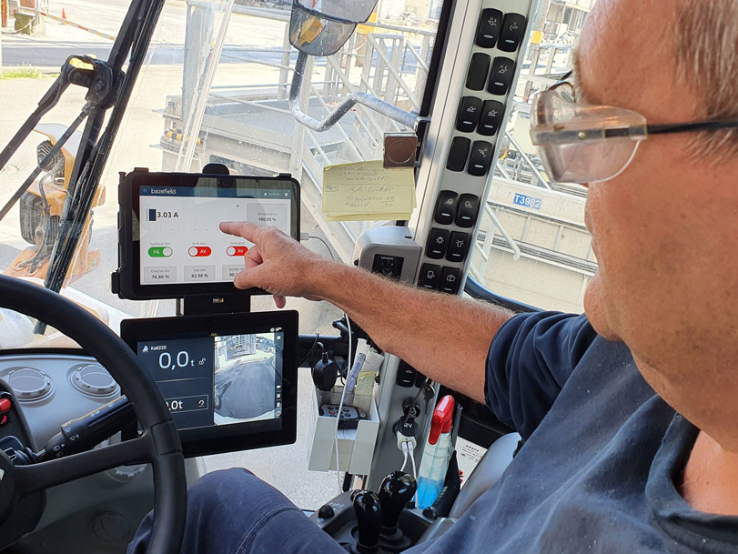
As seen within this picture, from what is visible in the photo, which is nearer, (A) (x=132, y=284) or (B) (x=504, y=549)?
(B) (x=504, y=549)

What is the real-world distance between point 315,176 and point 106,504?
84 cm

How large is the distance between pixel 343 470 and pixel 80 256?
0.89 meters

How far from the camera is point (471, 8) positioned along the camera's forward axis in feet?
4.67

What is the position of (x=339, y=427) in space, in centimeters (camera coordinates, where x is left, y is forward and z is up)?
(8, 177, -39)

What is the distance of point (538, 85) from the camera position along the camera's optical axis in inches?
60.6

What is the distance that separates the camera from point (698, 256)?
0.56m

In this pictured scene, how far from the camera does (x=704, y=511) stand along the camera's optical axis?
645 millimetres

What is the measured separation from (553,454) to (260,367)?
70cm

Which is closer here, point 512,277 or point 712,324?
point 712,324

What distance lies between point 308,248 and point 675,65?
91 cm

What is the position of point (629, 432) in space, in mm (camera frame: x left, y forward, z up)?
(-283, 766, -170)

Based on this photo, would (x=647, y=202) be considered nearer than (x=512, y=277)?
Yes

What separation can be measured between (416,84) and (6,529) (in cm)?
120

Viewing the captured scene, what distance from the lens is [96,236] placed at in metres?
1.28

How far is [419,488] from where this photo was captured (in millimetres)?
1870

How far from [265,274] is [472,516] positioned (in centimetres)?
61

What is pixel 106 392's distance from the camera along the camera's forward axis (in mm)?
1387

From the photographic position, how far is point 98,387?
138 centimetres

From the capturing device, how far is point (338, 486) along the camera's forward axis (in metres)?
2.09

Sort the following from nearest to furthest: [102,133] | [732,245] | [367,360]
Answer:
[732,245] → [102,133] → [367,360]

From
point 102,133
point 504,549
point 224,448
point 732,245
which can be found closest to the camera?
point 732,245

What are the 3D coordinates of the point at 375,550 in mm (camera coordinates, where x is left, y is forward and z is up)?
(-12, 1394, -555)
